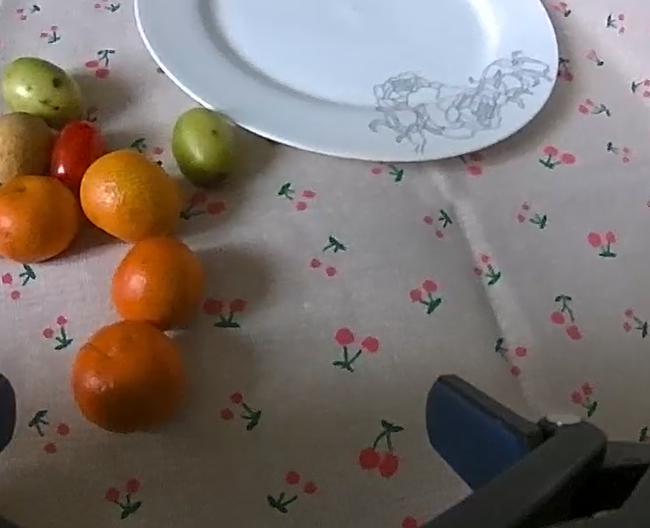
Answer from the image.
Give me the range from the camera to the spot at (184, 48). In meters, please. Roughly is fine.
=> Roughly 0.26m from the viewpoint.
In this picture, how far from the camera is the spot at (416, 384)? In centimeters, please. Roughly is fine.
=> About 20cm from the camera.
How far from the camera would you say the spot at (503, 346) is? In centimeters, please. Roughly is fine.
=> Roughly 21cm from the viewpoint.
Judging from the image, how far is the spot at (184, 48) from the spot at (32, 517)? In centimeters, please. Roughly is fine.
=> Estimated: 19cm.
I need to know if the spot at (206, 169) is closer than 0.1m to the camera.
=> no
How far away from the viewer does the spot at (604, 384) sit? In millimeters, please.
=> About 211mm from the camera.
